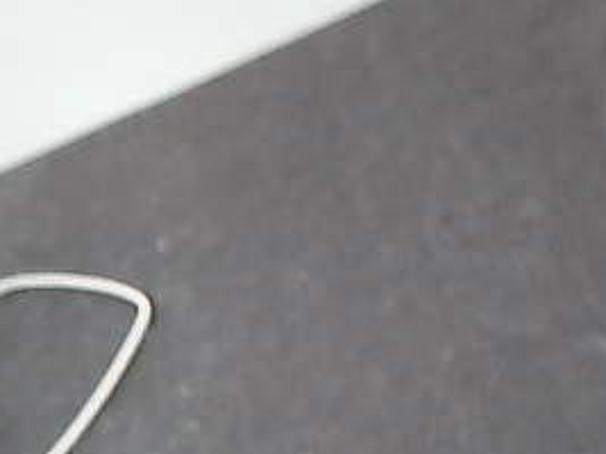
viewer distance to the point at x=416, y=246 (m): 0.549
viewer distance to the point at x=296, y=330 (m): 0.535
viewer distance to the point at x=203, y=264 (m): 0.611
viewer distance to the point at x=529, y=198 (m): 0.543
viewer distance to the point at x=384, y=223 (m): 0.575
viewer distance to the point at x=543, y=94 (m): 0.609
